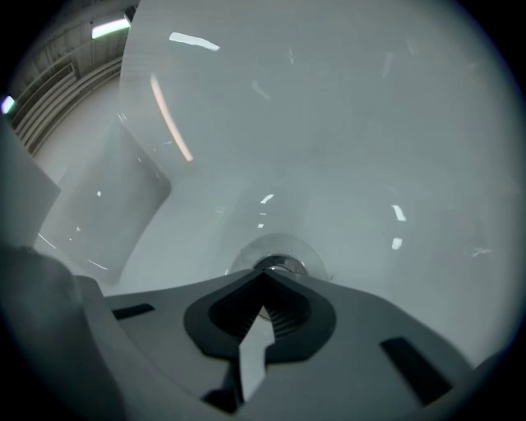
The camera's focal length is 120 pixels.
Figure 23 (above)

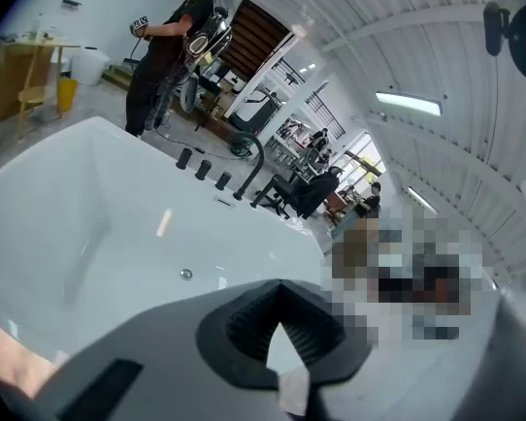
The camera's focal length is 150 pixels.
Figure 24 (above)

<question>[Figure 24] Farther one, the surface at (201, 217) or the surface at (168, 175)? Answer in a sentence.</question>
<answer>I'd go with the surface at (201, 217).</answer>
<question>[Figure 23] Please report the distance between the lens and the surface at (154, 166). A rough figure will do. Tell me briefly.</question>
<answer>Roughly 0.35m from the viewpoint.</answer>
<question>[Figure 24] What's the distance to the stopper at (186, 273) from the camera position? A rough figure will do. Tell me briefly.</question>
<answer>Depth: 0.67m.</answer>
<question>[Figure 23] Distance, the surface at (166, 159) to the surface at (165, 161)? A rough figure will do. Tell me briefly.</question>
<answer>Just about 0.01m.</answer>
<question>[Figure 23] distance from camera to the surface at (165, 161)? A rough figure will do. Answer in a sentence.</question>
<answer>The camera is 0.35m from the surface at (165, 161).</answer>
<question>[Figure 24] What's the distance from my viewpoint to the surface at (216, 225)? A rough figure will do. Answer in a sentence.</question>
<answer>I'd say 0.68m.</answer>
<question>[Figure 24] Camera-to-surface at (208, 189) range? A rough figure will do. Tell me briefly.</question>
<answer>Close to 0.59m.</answer>
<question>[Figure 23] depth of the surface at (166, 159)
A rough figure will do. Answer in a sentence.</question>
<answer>The surface at (166, 159) sits about 0.35m away.</answer>
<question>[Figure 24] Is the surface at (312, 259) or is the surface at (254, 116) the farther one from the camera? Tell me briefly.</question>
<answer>The surface at (254, 116), by depth.</answer>
